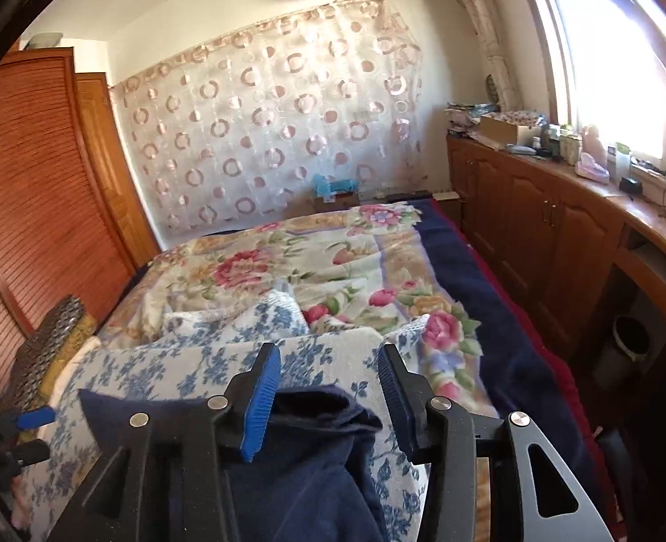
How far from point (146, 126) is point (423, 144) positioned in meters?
2.013

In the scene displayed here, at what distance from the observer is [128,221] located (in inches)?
69.63

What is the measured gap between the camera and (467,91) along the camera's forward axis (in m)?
1.527

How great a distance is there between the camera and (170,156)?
1740 millimetres

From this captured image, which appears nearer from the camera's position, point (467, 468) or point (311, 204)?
point (467, 468)

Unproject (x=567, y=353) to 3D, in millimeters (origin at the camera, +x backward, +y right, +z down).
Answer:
(-863, 1000, 335)

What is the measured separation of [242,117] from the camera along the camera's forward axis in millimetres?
1644

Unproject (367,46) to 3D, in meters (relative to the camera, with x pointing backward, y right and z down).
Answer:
(-1.398, 0.225, -1.446)

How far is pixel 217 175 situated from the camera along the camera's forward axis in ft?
6.065

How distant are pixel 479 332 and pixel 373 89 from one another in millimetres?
1630

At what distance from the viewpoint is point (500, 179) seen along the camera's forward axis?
125.0 cm

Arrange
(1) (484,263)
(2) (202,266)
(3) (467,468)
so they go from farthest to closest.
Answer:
(2) (202,266) > (1) (484,263) > (3) (467,468)

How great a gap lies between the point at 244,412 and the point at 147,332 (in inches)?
37.98

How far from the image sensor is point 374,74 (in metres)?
1.503

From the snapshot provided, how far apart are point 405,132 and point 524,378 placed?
5.550 ft

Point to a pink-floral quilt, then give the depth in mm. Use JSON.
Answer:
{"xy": [331, 262], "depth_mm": 997}

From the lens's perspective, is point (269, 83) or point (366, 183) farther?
point (366, 183)

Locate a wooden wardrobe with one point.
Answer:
[32, 191]

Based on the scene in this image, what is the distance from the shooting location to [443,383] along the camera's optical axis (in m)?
0.483

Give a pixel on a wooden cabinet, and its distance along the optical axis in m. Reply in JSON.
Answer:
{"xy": [531, 227], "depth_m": 1.073}

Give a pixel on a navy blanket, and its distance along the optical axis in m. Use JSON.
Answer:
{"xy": [487, 316], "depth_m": 0.617}
